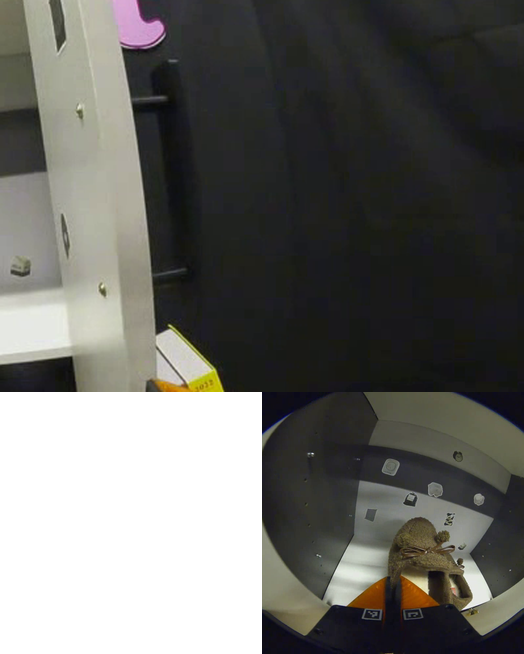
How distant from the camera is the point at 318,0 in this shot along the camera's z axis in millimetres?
1040

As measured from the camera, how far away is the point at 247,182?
1.059 meters

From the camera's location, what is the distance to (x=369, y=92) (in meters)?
1.005

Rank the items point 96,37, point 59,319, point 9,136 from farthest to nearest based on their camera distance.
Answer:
point 9,136, point 59,319, point 96,37

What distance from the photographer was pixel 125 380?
0.624 feet

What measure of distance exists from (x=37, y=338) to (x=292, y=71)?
96.8 cm

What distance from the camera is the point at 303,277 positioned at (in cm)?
117.5

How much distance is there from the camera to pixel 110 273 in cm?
18.7

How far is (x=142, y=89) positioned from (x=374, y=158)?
591 millimetres

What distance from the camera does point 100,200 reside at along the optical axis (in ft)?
0.609

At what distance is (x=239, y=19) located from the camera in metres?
1.070

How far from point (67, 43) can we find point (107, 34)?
0.040m

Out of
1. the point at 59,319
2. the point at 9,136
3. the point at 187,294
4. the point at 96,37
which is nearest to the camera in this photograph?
the point at 96,37

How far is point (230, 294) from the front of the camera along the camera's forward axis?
103.9 cm

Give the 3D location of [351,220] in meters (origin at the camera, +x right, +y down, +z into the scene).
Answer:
(0.241, 0.069, 1.087)

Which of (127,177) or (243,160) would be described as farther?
(243,160)

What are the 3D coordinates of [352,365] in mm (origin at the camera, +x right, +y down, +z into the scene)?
(307, 499, 1084)

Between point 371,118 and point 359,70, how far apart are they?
13.3cm

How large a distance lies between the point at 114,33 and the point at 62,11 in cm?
5.1

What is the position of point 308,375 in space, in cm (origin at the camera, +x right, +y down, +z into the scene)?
(20.1, 57.8, 116.8)

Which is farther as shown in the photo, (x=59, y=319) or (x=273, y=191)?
(x=273, y=191)

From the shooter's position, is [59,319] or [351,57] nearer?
[59,319]

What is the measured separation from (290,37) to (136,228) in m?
1.064
